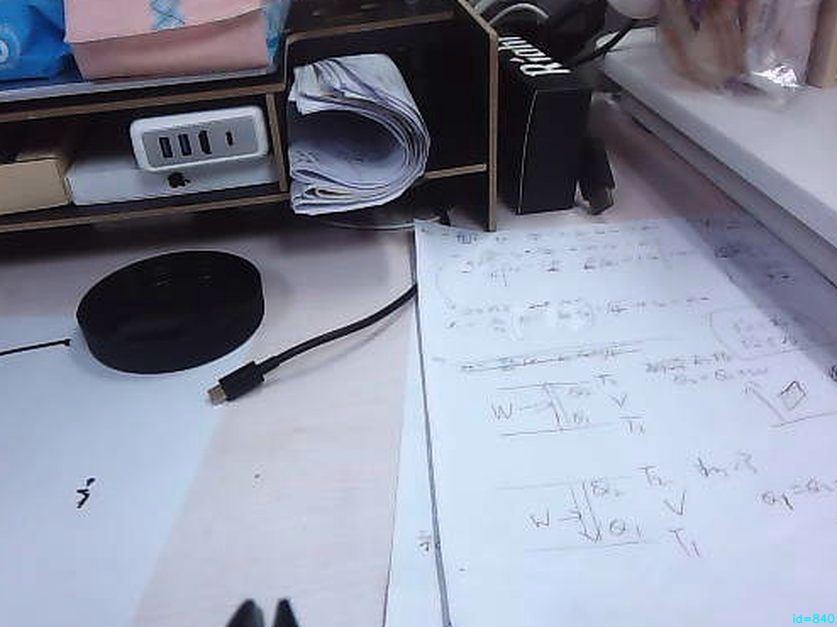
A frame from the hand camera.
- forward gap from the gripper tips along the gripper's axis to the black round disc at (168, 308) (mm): 303
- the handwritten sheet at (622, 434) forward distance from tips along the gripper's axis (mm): 182
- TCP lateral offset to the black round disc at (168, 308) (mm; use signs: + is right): -95
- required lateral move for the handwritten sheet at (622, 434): right
